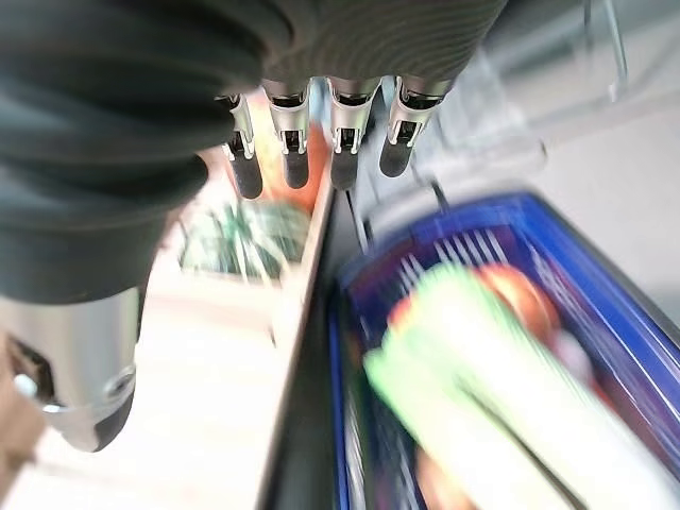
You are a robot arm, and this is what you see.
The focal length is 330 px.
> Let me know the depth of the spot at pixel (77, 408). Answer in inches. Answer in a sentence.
Relative to the camera, the spot at pixel (77, 408) sits at a depth of 2.6 inches.
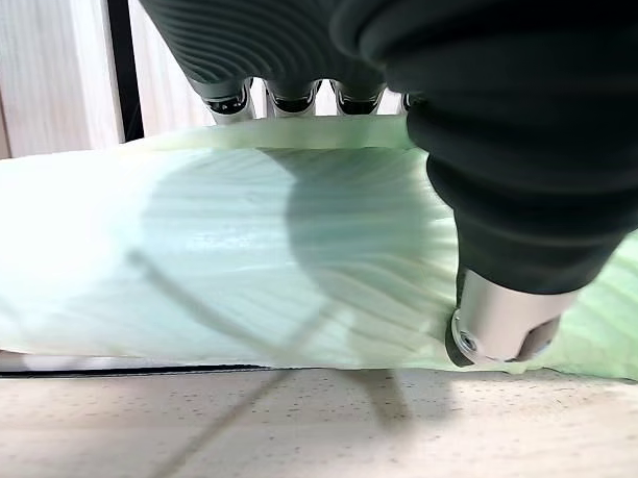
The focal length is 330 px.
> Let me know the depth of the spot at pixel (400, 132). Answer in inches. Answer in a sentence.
Relative to the camera, the spot at pixel (400, 132) sits at a depth of 4.8 inches.
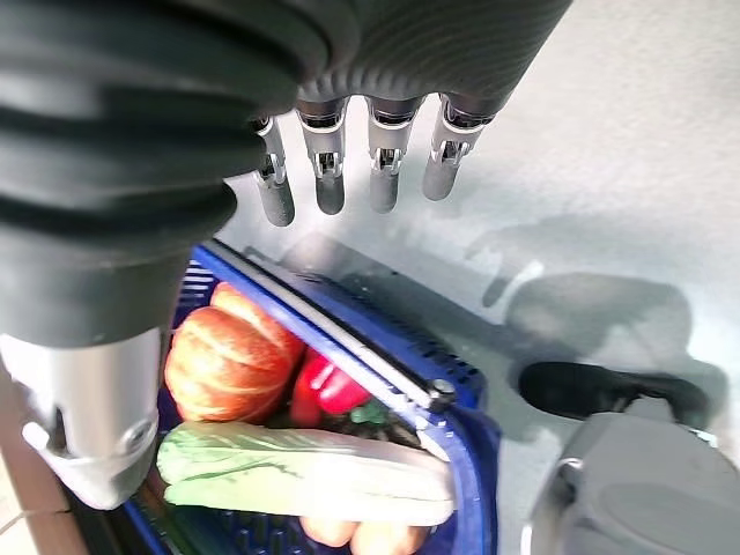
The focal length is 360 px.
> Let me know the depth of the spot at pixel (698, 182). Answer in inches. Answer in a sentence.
Relative to the camera, the spot at pixel (698, 182) sits at a depth of 18.6 inches.
